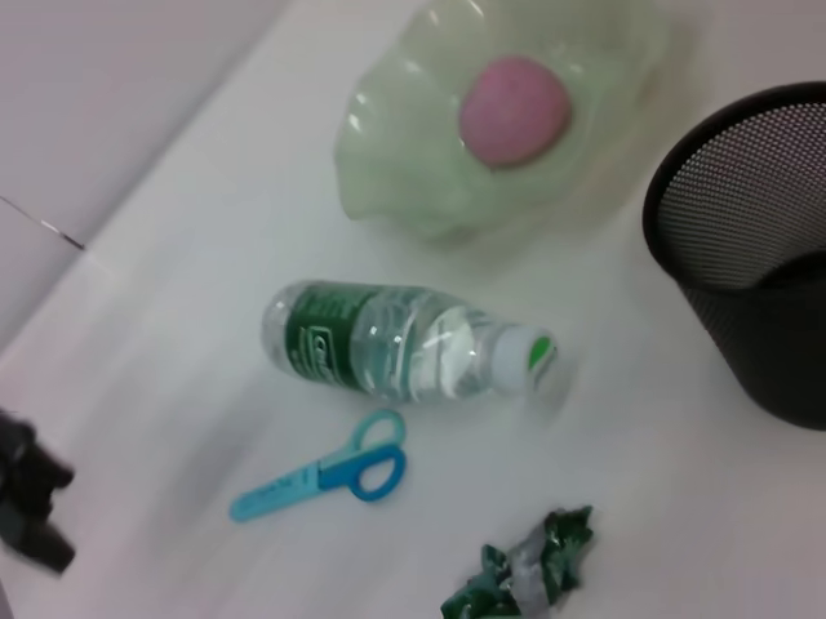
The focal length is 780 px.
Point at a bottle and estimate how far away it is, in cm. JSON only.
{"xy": [413, 355], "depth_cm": 37.2}
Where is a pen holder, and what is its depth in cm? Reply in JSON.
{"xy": [762, 232], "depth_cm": 30.7}
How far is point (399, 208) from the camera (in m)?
0.452
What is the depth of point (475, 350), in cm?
36.2
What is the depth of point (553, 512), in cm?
33.0
